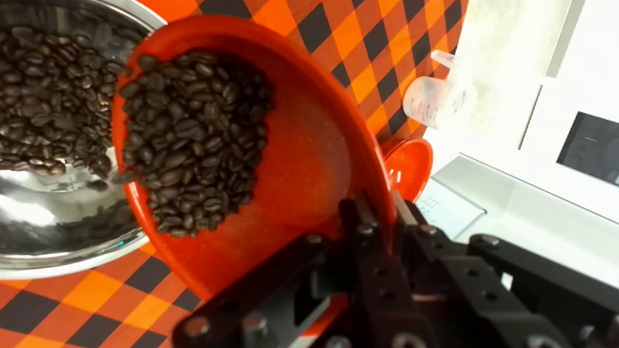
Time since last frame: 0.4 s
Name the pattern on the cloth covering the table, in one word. Checkered
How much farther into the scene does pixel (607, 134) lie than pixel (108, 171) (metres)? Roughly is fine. 1.91 metres
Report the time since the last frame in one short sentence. The time since the last frame is 0.4 s.
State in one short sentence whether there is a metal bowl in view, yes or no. Yes, there is a metal bowl in view.
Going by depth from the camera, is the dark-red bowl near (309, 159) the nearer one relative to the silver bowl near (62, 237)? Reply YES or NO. YES
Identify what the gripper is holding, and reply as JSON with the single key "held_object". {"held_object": "red bowl"}
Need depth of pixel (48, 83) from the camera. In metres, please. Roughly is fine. 0.25 metres
